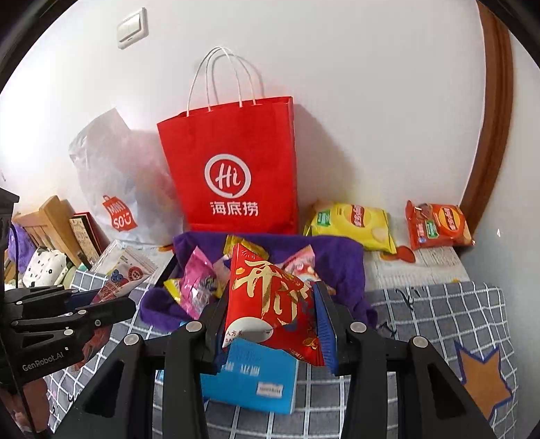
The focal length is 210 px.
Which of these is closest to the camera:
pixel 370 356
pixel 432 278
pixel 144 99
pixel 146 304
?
pixel 370 356

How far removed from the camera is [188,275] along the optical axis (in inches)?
11.51

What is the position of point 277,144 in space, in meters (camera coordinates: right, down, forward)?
(0.011, -0.112, 0.305)

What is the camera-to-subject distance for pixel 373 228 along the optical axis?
1.294ft

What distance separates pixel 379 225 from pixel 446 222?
0.609ft

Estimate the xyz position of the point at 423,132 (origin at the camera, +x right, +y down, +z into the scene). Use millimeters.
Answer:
(319, -190, 337)

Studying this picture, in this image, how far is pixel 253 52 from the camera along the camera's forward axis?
300 millimetres

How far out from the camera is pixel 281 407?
0.148 meters

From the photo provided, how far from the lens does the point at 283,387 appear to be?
16.5 cm

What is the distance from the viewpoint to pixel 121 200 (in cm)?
36.6

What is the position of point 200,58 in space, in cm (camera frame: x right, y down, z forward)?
(-13.5, -31.1, 30.9)

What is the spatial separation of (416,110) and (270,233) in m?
0.395

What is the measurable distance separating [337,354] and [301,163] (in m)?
0.406

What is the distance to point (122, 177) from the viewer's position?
0.334 metres

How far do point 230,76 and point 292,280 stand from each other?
389 mm

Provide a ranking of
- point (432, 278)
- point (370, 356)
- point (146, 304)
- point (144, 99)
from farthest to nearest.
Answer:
point (144, 99) → point (432, 278) → point (146, 304) → point (370, 356)

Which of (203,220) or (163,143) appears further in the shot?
(203,220)

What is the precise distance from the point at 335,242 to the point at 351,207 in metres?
0.108

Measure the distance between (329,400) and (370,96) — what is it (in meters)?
0.489

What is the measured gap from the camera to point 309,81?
0.327 meters

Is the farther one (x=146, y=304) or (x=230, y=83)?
(x=230, y=83)

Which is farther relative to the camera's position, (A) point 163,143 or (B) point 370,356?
(A) point 163,143

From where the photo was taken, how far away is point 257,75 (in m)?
0.330
